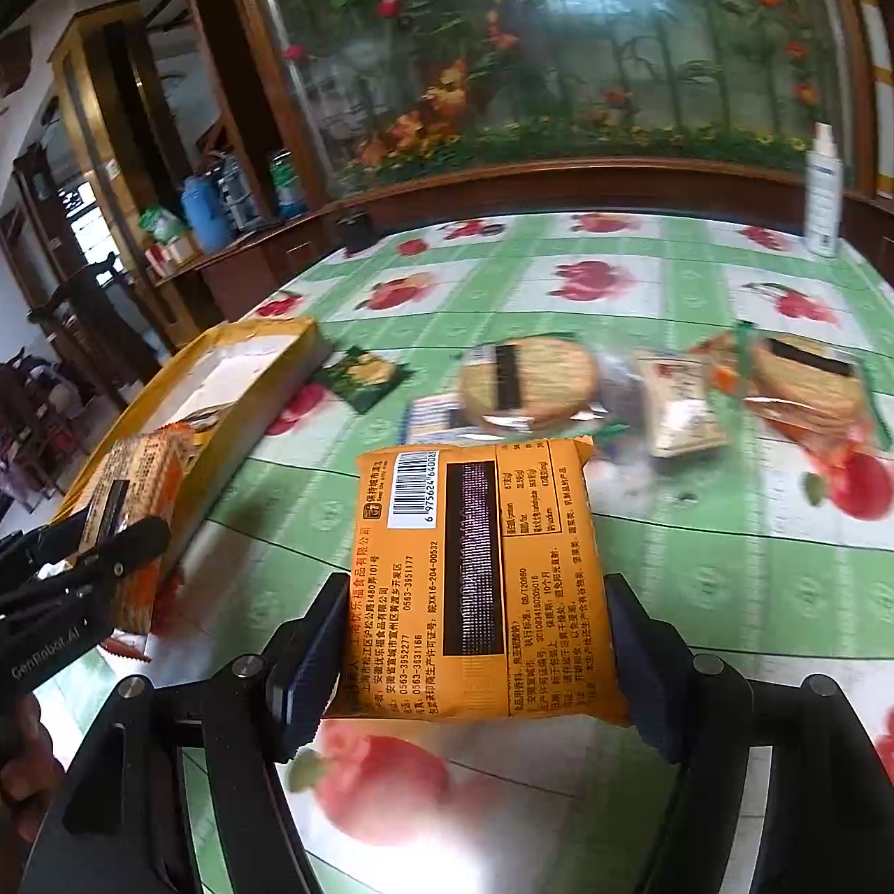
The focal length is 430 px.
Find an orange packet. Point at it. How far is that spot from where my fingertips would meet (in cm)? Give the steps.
Where the fingertips would meet: at (477, 585), depth ≈ 12.9 cm
Orange packet: at (476, 577), depth ≈ 10.7 cm
Ahead = object depth - fingertip depth = 10.7 - 12.9 = -2.2 cm
Right of the fingertips ≈ -0.1 cm
Down from the fingertips ≈ -0.8 cm
Distance = √(ahead² + right² + down²) = √((-2.2)² + (-0.1)² + (-0.8)²) = 2.3 cm
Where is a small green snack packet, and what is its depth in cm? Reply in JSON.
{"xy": [363, 377], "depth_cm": 31.0}
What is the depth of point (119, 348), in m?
0.786
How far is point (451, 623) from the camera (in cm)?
9.9
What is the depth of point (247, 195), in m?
1.246
